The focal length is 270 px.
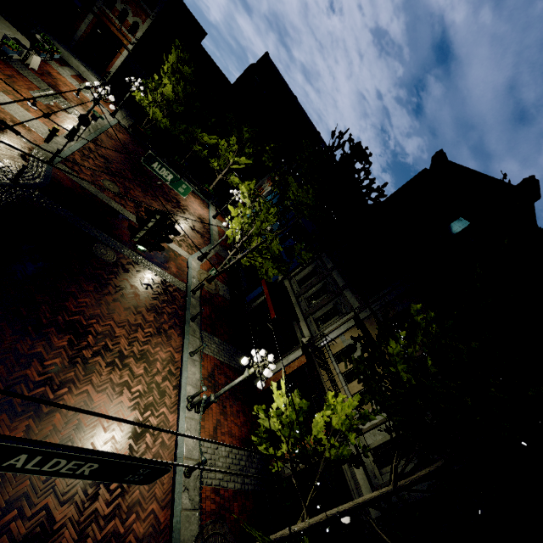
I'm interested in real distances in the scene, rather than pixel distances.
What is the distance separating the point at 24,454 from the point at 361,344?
6.07 m

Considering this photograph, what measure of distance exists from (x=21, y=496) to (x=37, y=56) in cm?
2239

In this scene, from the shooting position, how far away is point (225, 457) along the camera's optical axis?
9.57m

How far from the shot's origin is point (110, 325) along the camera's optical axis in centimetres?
951

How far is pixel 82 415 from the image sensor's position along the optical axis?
7.12 meters

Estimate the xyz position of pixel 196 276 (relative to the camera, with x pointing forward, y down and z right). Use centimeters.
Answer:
(1605, 28, -444)

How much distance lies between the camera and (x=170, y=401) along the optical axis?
946 cm

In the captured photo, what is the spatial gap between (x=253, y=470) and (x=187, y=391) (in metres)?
3.88

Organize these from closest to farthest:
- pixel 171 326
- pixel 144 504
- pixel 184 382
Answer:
1. pixel 144 504
2. pixel 184 382
3. pixel 171 326

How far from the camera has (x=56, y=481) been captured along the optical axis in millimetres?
5938

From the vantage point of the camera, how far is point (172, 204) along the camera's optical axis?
20266mm

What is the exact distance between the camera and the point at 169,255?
15.4 metres

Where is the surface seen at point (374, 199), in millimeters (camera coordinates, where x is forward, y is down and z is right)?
(14820, -3913, 5627)

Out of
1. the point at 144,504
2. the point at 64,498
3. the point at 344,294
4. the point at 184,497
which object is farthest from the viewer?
the point at 344,294

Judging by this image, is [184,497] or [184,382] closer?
[184,497]

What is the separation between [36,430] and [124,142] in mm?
20580

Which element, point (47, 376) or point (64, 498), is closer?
point (64, 498)

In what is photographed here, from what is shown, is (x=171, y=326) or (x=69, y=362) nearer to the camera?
(x=69, y=362)

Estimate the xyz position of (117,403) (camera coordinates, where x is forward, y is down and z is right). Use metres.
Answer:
(8.01, 3.89, -4.54)

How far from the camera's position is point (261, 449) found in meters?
6.16

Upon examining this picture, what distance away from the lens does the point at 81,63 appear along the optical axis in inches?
875

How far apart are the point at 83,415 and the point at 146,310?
4679 mm

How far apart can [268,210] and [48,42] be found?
19.5 m
